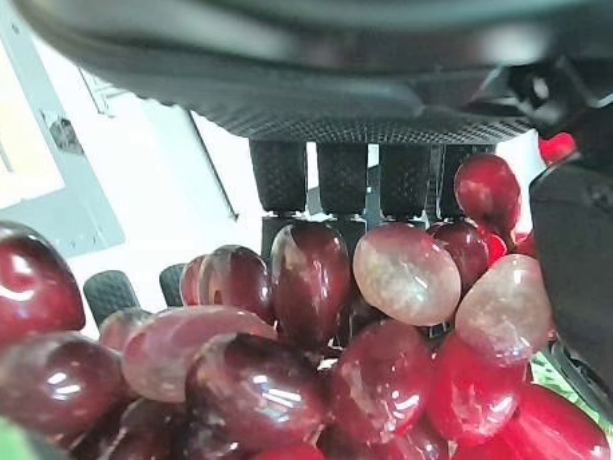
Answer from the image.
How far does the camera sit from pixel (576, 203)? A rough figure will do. 6 cm.
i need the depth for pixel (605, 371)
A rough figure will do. 7 cm.
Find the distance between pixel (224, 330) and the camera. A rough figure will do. 9 cm.
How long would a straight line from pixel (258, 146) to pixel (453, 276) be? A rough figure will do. 6 cm.
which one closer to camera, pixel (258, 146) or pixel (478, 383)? Pixel (478, 383).
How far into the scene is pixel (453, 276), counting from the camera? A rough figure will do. 9 cm.
